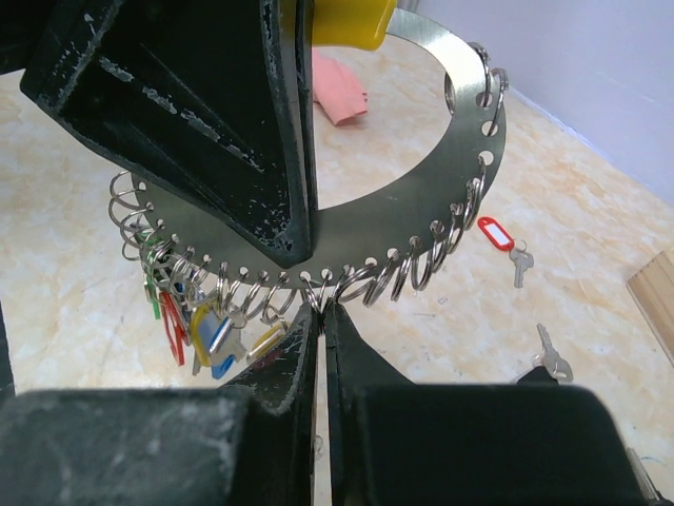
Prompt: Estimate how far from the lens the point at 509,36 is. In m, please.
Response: 0.650 m.

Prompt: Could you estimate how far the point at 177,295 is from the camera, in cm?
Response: 16.1 cm.

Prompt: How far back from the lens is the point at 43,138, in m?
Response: 0.418 m.

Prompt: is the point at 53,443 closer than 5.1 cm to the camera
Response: Yep.

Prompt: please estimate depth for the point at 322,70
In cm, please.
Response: 53.2 cm.

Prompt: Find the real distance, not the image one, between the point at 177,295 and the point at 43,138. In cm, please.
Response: 37.5 cm.

